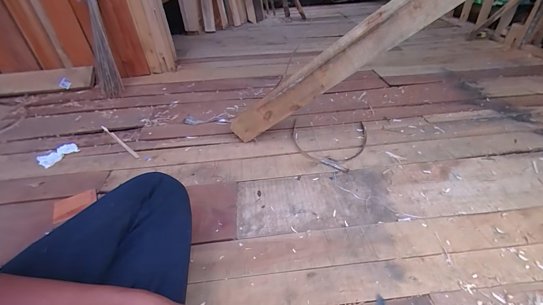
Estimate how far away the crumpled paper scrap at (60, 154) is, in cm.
89.4
